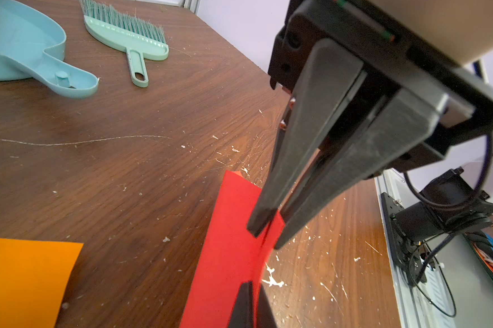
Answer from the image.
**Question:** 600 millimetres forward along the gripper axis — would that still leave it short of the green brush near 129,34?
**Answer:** no

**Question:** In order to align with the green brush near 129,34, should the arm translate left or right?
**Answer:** left

